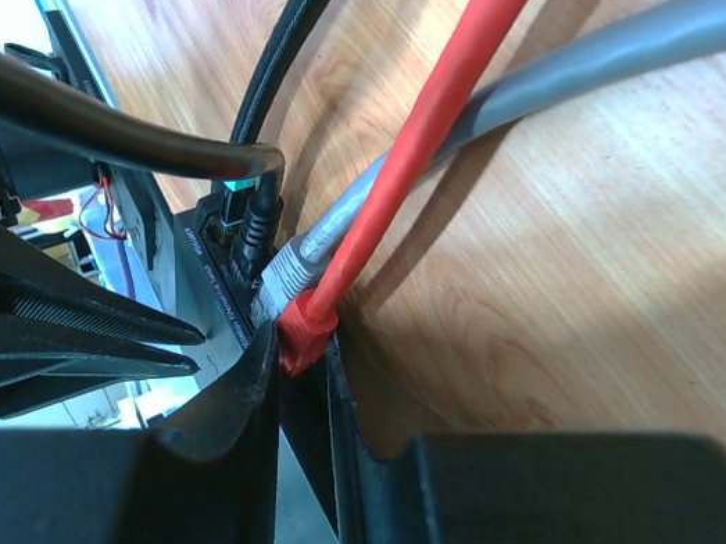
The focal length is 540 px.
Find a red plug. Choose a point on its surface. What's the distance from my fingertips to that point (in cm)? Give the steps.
Where the fingertips would meet: at (307, 330), depth ≈ 14.9 cm
Red plug: at (304, 336), depth ≈ 13.0 cm
Ahead = object depth − fingertip depth = 13.0 − 14.9 = -1.9 cm
Right of the fingertips ≈ -0.1 cm
Down from the fingertips ≈ -0.1 cm
Straight-line distance = √(ahead² + right² + down²) = √((-1.9)² + (-0.1)² + (-0.1)²) = 1.9 cm
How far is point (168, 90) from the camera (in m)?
0.22
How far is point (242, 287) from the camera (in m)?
0.16
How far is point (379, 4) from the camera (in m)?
0.09
